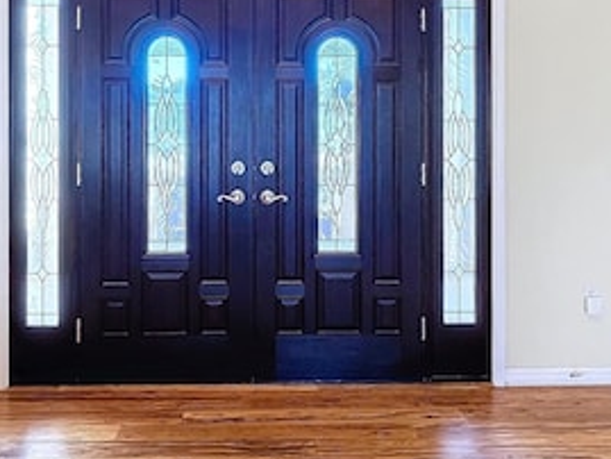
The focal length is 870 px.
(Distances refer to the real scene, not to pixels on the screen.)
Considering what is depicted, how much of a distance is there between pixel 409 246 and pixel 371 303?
13.5 inches

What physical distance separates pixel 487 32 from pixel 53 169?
2245mm

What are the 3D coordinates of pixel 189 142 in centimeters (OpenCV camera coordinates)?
(-57, -44, 427)

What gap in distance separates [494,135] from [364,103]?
0.65 metres

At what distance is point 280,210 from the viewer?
14.2 feet

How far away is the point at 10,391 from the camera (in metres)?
4.25

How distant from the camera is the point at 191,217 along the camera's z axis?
4.31 metres

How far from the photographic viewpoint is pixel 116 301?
14.2ft

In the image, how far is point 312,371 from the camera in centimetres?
445

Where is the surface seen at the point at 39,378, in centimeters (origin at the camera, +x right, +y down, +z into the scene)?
(-131, 72, 434)

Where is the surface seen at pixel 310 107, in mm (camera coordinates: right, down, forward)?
(20, -605, 4276)

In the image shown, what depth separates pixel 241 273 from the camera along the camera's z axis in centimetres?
436

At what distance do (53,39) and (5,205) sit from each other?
84 centimetres

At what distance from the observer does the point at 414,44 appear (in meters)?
4.26

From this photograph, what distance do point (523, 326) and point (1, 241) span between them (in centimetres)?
259

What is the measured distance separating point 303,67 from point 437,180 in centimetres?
87

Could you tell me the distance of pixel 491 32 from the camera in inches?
168

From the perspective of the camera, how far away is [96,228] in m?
4.27
